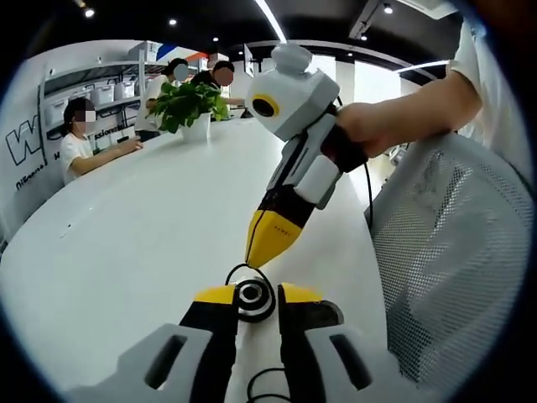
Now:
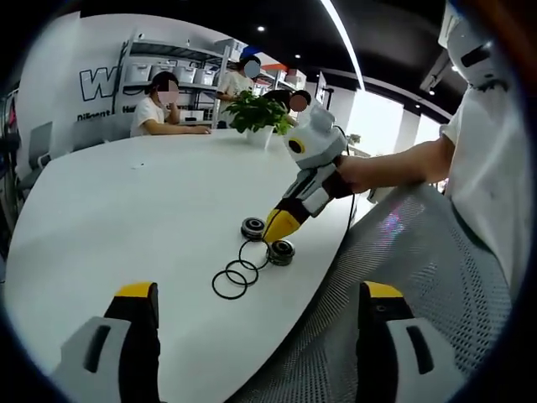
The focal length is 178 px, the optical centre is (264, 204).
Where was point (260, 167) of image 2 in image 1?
[210, 166]
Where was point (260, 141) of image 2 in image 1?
[199, 135]
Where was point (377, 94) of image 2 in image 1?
hidden
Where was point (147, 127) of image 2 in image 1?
[75, 168]
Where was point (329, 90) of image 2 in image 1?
[257, 61]
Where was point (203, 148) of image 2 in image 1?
[135, 168]
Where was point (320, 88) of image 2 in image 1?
[248, 61]
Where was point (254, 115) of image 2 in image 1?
[184, 107]
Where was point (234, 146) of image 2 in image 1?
[171, 151]
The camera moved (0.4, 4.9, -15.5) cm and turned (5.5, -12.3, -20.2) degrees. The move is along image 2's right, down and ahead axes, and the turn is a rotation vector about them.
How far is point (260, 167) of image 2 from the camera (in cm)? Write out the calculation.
In image 1: (210, 166)
Lens distortion: small
With the camera's turn undone = (210, 166) rotated by (-5.5, 12.3, 20.2) degrees = (262, 175)
Parallax in y = 175 - 167 = 8 px, too small to triangulate
Depth ~ 62.3 cm
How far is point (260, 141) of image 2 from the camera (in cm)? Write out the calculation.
In image 1: (199, 135)
Lens distortion: too large to triangulate
Depth ~ 93.8 cm
